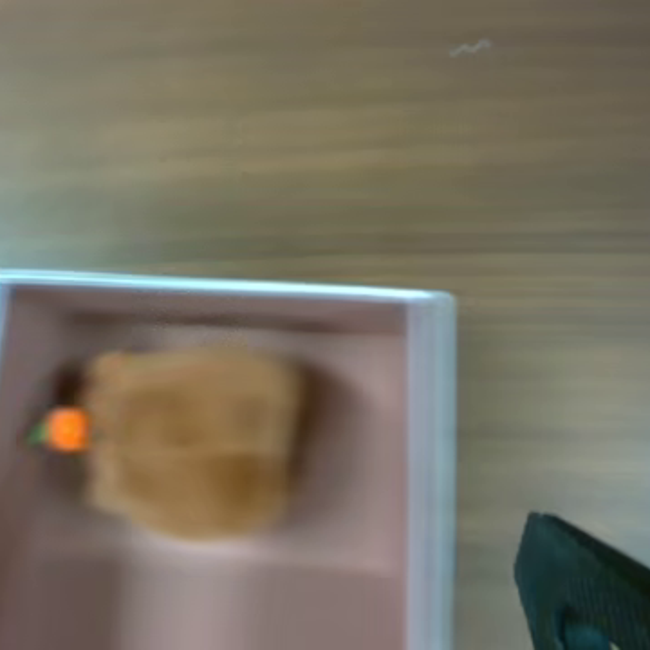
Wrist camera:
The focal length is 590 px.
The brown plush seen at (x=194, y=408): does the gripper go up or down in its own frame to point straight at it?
down
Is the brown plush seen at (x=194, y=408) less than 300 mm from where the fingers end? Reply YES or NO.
YES
